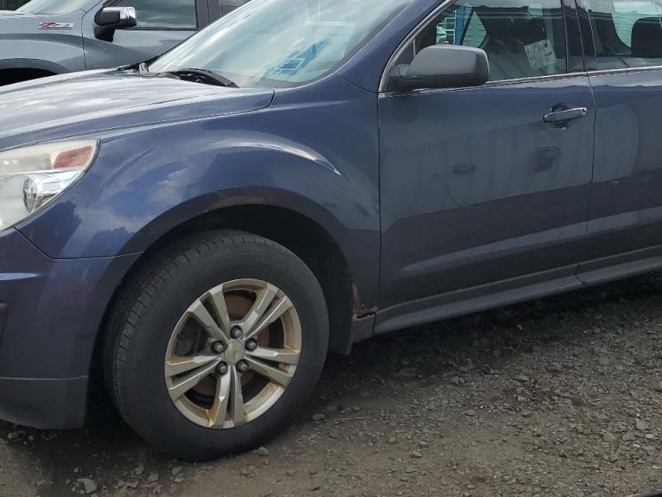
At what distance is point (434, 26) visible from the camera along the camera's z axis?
369cm

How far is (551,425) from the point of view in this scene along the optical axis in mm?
3618

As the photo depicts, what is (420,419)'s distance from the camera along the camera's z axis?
366cm

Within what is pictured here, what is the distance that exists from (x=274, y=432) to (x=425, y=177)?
114 centimetres

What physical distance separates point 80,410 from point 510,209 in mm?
1919

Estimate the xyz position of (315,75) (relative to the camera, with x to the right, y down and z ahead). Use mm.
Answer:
(-62, -670, 3517)

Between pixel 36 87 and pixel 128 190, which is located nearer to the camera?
pixel 128 190

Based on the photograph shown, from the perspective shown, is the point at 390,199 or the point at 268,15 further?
the point at 268,15

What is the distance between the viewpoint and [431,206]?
11.9 ft

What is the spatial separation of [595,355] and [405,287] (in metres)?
1.24

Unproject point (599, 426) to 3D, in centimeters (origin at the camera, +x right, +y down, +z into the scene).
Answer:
(106, 70, 360)

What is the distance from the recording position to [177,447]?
315cm

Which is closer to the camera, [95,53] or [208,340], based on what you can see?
[208,340]

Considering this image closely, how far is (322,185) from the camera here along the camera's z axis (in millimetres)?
3317

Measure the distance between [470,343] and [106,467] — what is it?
6.38 ft

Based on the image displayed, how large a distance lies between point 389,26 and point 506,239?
1029 millimetres

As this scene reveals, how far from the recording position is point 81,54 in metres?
7.65

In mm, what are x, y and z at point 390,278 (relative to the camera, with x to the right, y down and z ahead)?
(232, 118, 3580)

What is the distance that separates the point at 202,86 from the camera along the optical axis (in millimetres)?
3575

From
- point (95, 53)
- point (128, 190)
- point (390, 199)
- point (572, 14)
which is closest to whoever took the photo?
point (128, 190)

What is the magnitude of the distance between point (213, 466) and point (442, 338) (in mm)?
1646

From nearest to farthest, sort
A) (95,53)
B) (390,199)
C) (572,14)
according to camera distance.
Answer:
(390,199), (572,14), (95,53)

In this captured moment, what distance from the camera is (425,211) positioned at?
361 centimetres
